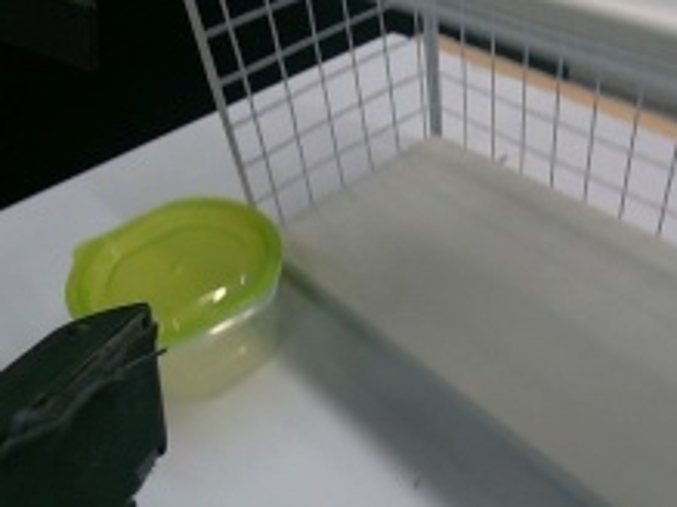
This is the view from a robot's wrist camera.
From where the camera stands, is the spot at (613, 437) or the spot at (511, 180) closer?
the spot at (613, 437)
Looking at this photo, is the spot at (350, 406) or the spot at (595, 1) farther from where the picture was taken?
the spot at (350, 406)
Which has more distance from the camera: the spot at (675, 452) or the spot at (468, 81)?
the spot at (468, 81)
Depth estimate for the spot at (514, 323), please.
0.330 metres
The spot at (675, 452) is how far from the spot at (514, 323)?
0.098 metres
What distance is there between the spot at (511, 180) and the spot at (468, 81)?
0.160 metres
